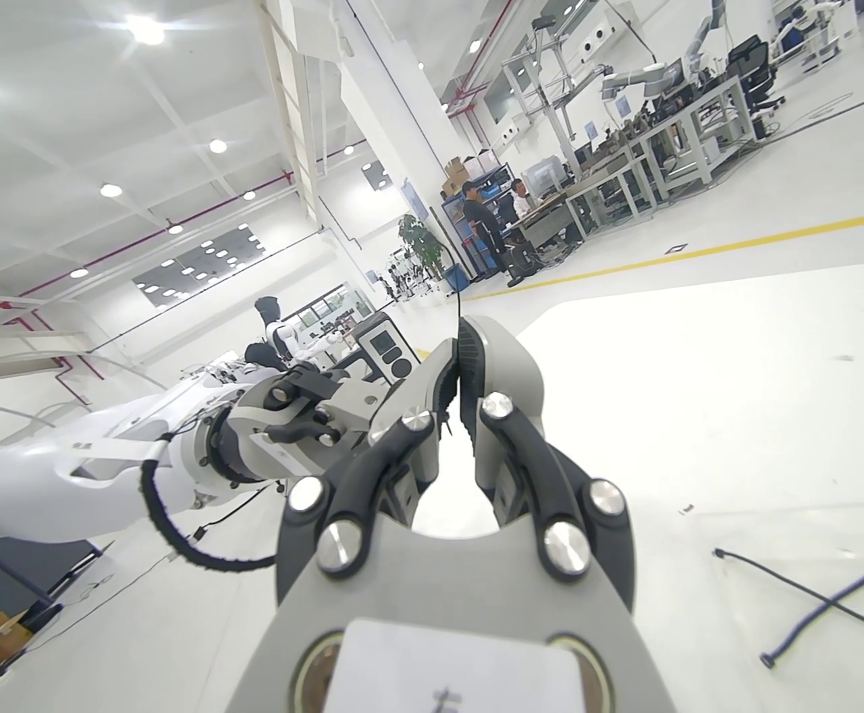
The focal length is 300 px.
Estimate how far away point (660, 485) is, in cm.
26.8
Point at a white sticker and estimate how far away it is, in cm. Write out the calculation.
Position in the image: (391, 667)
Endpoints: (336, 666), (578, 666)
Span in the image = 578 - 336 = 242 px
Real span ~ 3.6 cm
Depth = focal length * real span / span in the image = 300 * 3.6 / 242 = 4.5 cm
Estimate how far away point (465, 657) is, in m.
0.05
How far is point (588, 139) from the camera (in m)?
4.42
